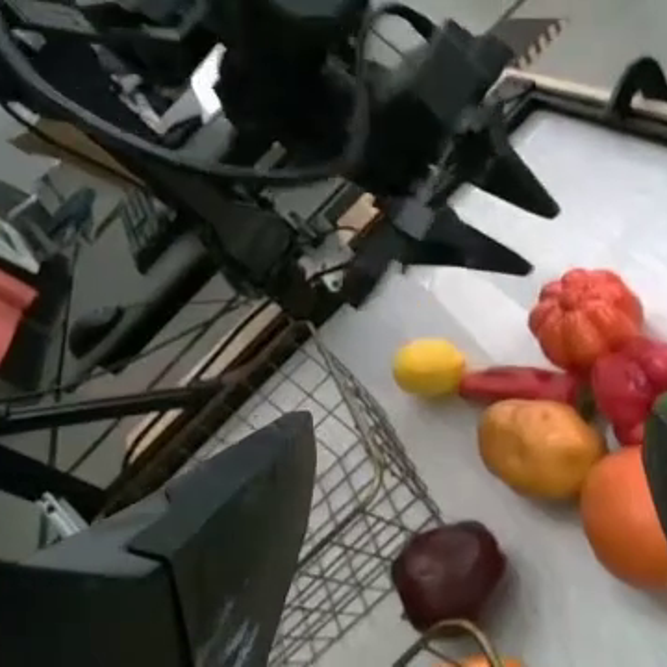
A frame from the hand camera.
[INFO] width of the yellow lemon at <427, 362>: 6 cm
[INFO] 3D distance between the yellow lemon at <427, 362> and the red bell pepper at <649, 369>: 21 cm
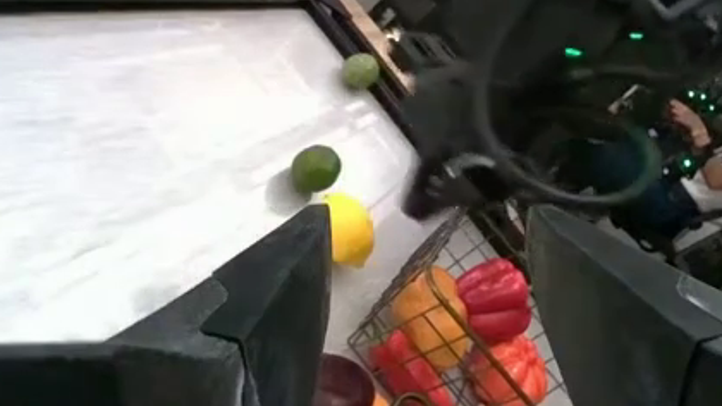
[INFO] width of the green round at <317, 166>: 5 cm
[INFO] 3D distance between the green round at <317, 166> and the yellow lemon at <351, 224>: 7 cm
